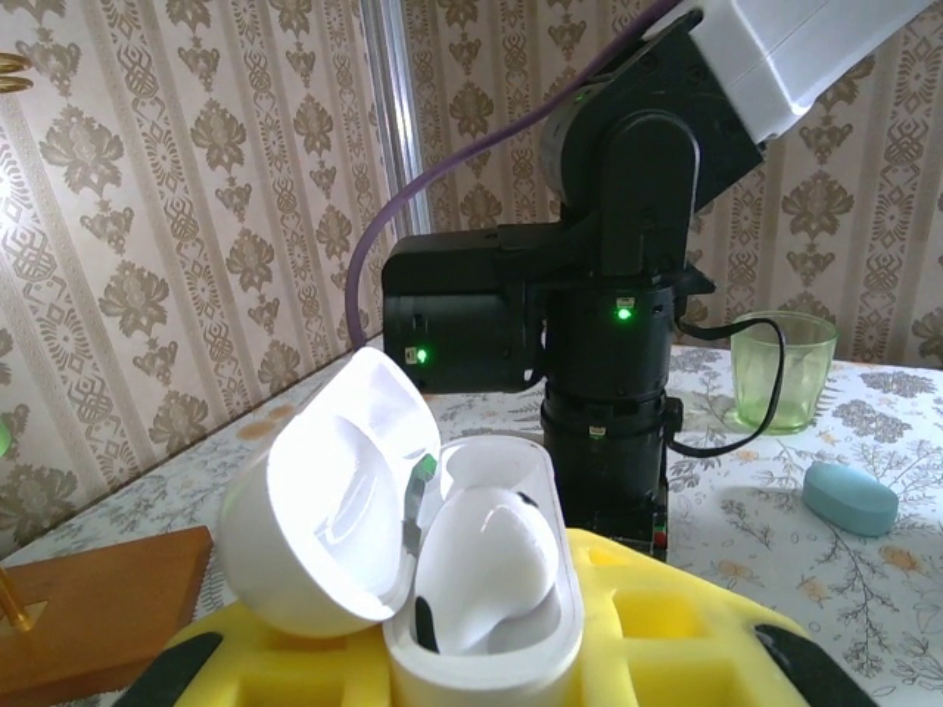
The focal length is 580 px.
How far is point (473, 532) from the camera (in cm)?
7.6
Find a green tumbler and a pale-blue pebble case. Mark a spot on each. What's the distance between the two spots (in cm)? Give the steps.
Green tumbler: at (806, 379), depth: about 47.3 cm
Pale-blue pebble case: at (850, 497), depth: about 38.7 cm
Offset in the image plane: about 7.9 cm
Depth offset = 47.3 - 38.7 = 8.6 cm
Straight-line distance = sqrt(offset in the image plane^2 + depth offset^2) = sqrt(7.9^2 + 8.6^2) = 11.7 cm
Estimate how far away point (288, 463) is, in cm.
6.7
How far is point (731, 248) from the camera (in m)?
0.68
